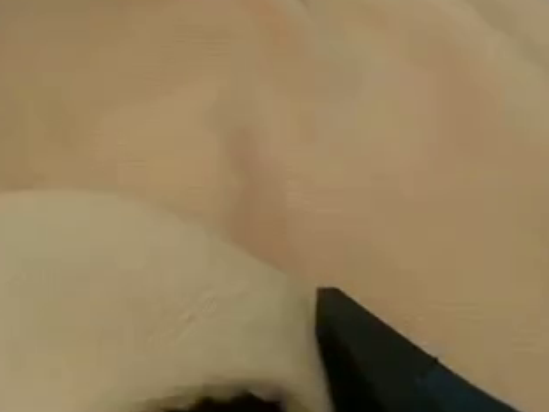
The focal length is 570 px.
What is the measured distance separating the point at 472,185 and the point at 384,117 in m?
0.053

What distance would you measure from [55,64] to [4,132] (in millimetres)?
48

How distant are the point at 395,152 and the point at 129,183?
0.120 metres

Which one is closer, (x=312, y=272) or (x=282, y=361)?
(x=282, y=361)

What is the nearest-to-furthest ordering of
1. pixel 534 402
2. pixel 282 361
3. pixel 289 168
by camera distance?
pixel 282 361, pixel 534 402, pixel 289 168

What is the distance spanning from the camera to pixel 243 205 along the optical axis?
9.52 inches

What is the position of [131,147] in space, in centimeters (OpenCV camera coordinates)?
(-6.5, -2.7, 25.8)

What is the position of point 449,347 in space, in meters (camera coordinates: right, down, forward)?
(0.065, 0.053, 0.212)

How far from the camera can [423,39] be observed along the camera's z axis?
0.305 m

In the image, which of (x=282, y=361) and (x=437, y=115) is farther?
(x=437, y=115)

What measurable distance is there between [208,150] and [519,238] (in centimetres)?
13.8

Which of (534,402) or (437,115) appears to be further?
(437,115)

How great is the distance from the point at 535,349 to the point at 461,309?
0.029m

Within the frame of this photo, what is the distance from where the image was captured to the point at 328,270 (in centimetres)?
22.9

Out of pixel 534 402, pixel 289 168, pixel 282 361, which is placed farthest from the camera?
pixel 289 168

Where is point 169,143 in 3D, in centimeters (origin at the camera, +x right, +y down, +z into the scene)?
(-4.8, -2.8, 25.9)

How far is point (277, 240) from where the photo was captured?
23.5cm

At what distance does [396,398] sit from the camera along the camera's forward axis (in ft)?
0.214

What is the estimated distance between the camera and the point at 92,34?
0.977 ft

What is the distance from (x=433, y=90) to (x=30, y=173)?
0.638 ft

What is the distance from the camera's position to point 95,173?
0.818ft

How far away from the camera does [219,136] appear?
0.263 m

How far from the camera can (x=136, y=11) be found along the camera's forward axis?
309 millimetres
